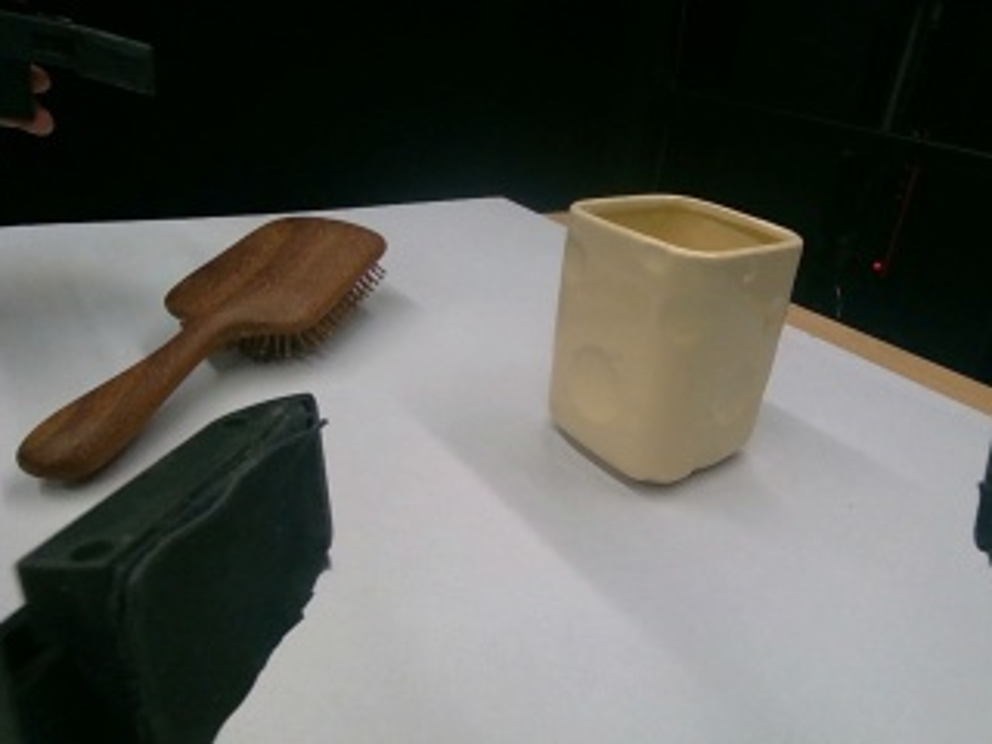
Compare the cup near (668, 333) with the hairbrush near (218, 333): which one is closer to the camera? The cup.
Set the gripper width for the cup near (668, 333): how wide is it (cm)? 9.9 centimetres.
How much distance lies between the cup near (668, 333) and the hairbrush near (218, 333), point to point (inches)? 8.6 inches.
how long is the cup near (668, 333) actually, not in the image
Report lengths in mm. 139 millimetres.
